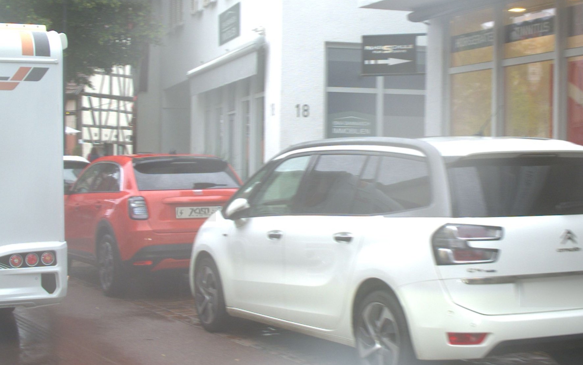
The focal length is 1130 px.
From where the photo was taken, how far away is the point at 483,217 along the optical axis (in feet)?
22.5

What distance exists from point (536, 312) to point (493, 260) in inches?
15.8

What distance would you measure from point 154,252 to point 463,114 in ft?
13.8

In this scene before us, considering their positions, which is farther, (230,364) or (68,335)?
(68,335)

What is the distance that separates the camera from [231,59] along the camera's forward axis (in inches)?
799

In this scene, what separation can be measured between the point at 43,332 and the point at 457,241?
404 cm

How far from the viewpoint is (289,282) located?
8.47 m

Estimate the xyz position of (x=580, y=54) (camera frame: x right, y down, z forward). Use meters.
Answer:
(2.90, -1.27, 11.37)

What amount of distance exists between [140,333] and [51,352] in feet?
2.95

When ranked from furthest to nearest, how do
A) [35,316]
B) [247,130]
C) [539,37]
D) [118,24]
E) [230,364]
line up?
[118,24] → [247,130] → [539,37] → [35,316] → [230,364]

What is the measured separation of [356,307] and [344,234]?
51 cm

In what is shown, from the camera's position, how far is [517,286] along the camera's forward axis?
22.4 ft

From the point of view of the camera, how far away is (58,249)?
30.1 ft

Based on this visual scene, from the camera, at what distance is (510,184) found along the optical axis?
6.81 meters

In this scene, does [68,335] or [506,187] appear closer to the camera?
[506,187]

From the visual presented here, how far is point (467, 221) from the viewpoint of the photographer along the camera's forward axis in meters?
6.90

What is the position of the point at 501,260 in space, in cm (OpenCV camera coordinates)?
(127, 46, 681)

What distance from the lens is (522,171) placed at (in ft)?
22.6

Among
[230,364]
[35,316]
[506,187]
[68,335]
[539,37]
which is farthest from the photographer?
[539,37]

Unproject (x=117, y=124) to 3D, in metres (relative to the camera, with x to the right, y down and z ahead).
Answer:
(-9.11, -3.00, 59.00)

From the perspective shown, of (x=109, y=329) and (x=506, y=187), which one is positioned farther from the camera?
(x=109, y=329)

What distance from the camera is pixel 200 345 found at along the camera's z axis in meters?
9.28

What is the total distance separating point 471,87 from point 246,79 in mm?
6466
